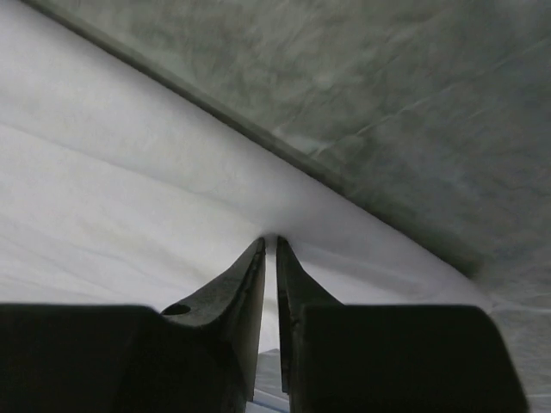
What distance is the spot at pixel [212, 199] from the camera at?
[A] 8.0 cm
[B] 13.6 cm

B

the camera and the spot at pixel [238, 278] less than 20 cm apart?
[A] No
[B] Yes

B

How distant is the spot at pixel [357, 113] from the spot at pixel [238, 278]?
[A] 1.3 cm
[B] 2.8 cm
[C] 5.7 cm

C

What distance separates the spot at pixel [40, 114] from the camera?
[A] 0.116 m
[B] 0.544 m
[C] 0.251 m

A

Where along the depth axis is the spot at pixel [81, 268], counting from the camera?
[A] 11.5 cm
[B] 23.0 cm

B

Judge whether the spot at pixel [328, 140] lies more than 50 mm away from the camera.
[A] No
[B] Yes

B

